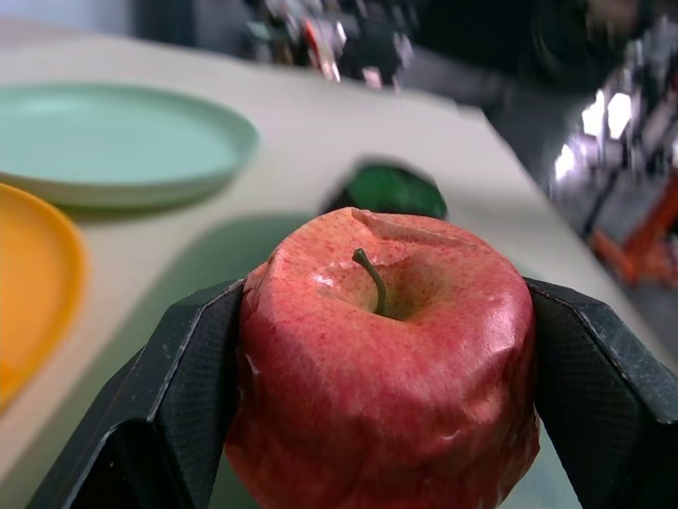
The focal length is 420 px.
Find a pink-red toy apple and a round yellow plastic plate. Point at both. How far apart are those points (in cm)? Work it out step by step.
Pink-red toy apple: pixel (400, 408), depth ≈ 6.3 cm
Round yellow plastic plate: pixel (43, 260), depth ≈ 17.3 cm
Offset in the image plane ≈ 13.4 cm
Depth offset = 17.3 - 6.3 = 11.0 cm
Total distance = sqrt(offset in the image plane^2 + depth offset^2) = sqrt(13.4^2 + 11.0^2) = 17.3 cm
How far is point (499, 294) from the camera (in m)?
0.081
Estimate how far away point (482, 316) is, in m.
0.076
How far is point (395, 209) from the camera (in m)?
0.169
